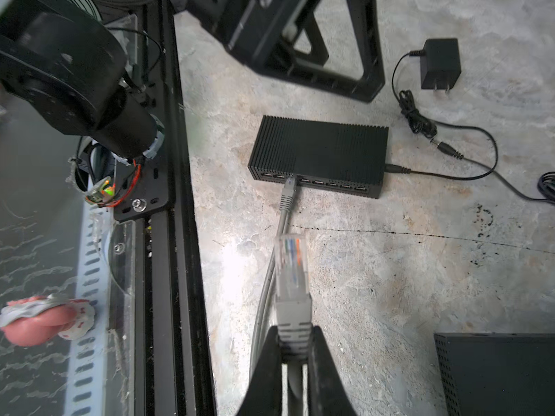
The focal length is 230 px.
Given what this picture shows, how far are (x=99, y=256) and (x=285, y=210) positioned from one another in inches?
8.71

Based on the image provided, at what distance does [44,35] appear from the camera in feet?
0.620

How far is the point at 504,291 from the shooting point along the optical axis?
0.613 feet

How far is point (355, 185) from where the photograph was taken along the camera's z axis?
225 mm

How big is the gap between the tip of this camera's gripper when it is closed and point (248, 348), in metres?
0.146

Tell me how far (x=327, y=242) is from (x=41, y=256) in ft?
1.103

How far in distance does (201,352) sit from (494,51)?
18.11 inches

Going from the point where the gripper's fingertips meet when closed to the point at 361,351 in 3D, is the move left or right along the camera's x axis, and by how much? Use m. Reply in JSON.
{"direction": "right", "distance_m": 0.066}

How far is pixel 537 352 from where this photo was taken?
0.499 feet

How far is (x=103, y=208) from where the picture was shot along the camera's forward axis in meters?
0.305

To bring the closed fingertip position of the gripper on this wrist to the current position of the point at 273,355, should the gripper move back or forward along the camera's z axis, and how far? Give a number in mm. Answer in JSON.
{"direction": "back", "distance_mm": 19}

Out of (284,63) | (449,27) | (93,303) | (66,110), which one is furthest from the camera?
(449,27)

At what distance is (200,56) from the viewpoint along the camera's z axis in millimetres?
372

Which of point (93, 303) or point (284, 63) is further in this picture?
point (93, 303)

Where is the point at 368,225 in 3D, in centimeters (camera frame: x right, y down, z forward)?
(9.3, 1.7, 23.1)

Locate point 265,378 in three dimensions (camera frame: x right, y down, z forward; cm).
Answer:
(-0.3, 4.5, 6.8)

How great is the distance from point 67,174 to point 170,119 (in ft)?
0.504

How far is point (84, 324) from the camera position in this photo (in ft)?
0.806

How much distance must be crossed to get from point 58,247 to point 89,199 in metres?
0.073

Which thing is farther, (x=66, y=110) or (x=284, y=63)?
(x=66, y=110)

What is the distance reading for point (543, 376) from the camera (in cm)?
14.8

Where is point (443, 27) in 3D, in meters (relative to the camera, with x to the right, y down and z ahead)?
(0.222, -0.227, 0.294)

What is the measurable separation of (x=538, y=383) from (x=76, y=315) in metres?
0.370

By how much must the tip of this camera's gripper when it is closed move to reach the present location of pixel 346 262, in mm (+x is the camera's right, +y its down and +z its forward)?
(61, 0, 129)

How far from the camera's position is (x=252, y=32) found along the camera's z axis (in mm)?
93

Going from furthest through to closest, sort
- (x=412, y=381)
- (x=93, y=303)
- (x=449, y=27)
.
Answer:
(x=449, y=27), (x=93, y=303), (x=412, y=381)
